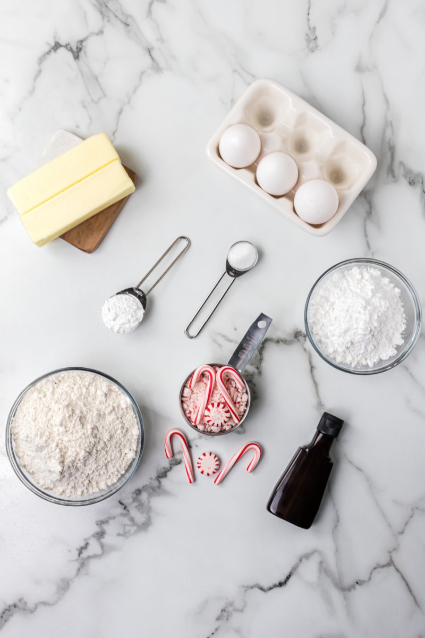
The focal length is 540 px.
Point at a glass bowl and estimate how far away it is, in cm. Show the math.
Position in the image: (88, 496)
Edge pixels: (9, 460), (143, 434)
Span in the image = √((143 - 9)² + (460 - 434)²) = 136 px
Physical span ≈ 14.4 cm
Distance = focal length · physical span / span in the image = 540 · 14.4 / 136 = 57.2 cm
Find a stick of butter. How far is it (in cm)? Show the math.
Position in the image: (70, 189)
Edge pixels: (22, 220), (118, 158)
Span in the image = √((118 - 22)² + (220 - 158)²) = 114 px
Physical span ≈ 12.1 cm
Distance = focal length · physical span / span in the image = 540 · 12.1 / 114 = 57.3 cm
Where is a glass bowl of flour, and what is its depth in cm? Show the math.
Position in the image: (74, 436)
Edge pixels: (18, 477), (130, 395)
Span in the image = √((130 - 18)² + (477 - 395)²) = 139 px
Physical span ≈ 14.3 cm
Distance = focal length · physical span / span in the image = 540 · 14.3 / 139 = 55.6 cm
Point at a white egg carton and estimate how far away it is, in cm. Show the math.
Position in the image: (300, 144)
Edge pixels: (236, 104), (359, 192)
Span in the image = √((359 - 236)² + (192 - 104)²) = 151 px
Physical span ≈ 16.1 cm
Distance = focal length · physical span / span in the image = 540 · 16.1 / 151 = 57.6 cm
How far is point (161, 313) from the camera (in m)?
0.606
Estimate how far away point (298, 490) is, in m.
0.583
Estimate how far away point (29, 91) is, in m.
0.605
